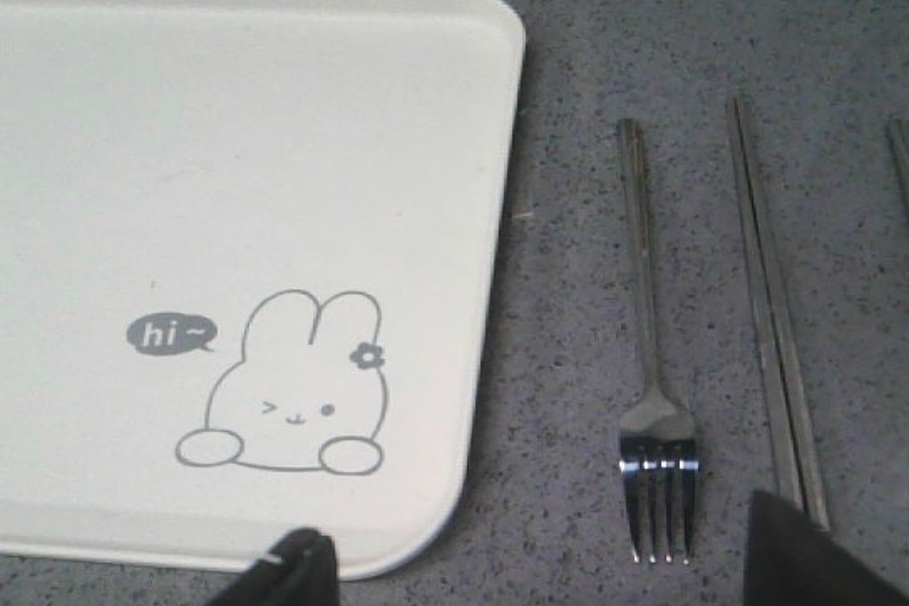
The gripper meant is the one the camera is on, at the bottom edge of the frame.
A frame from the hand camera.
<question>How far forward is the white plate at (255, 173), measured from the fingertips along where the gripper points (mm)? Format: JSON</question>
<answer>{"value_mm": 239}</answer>
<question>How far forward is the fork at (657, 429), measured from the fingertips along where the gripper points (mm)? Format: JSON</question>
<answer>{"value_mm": 141}</answer>
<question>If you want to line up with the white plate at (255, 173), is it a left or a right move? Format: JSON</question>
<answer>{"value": "left"}</answer>
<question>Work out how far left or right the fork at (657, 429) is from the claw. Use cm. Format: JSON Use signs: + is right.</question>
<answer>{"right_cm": 3.6}</answer>
